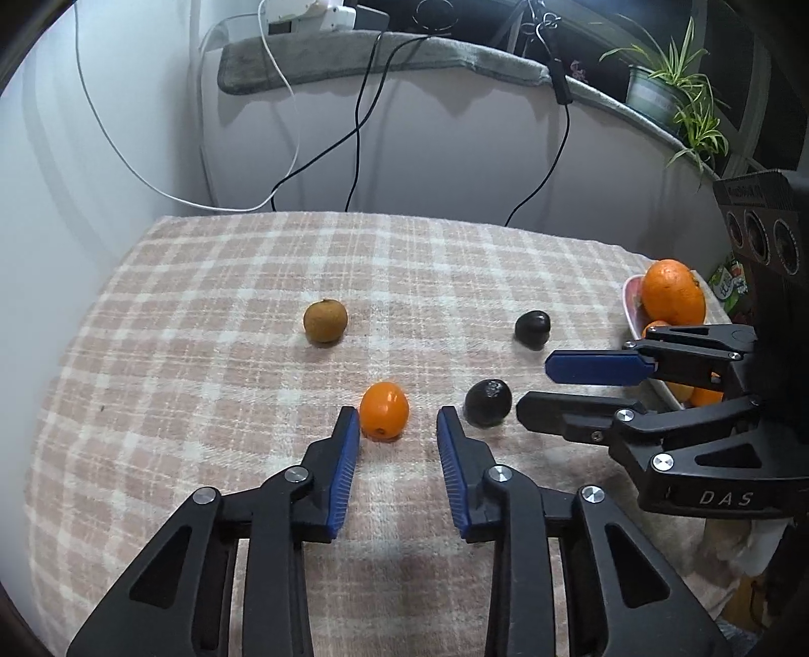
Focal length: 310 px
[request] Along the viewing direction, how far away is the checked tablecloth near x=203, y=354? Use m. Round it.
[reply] 0.16 metres.
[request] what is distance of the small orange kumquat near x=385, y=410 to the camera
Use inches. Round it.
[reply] 6 inches.
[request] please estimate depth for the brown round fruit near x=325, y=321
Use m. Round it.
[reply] 0.17 metres.
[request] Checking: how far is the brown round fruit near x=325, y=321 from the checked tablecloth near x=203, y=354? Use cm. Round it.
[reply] 8 centimetres.
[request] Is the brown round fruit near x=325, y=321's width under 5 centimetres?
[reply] Yes.
